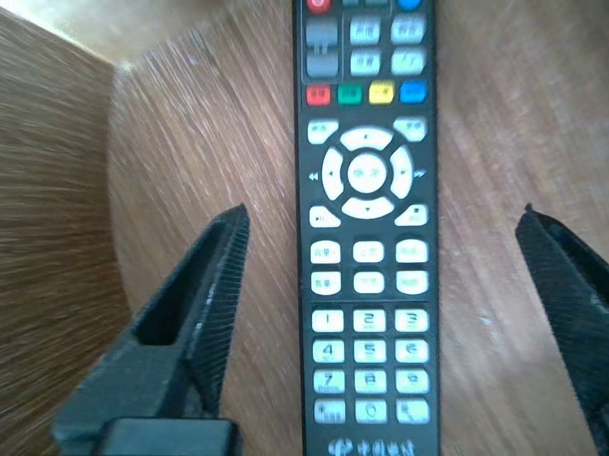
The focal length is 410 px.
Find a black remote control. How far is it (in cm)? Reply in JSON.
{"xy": [363, 38], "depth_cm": 14.3}
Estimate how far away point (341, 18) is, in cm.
14.2
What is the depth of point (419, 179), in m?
0.14
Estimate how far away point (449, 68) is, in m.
0.15
